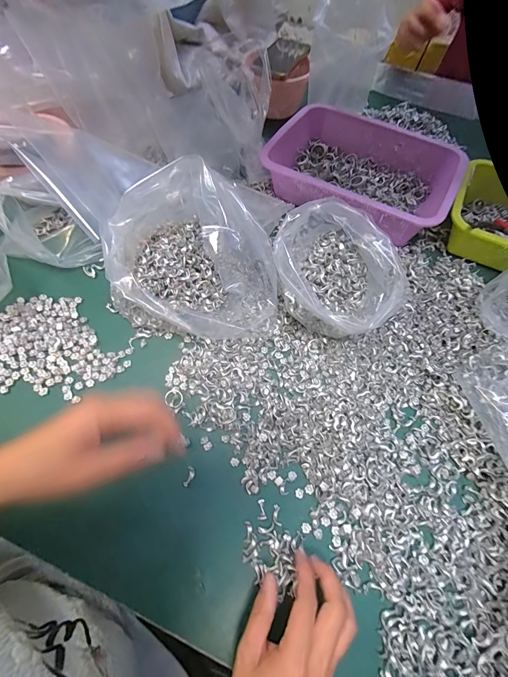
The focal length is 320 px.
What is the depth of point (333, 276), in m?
0.341
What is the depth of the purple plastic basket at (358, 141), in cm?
55.4
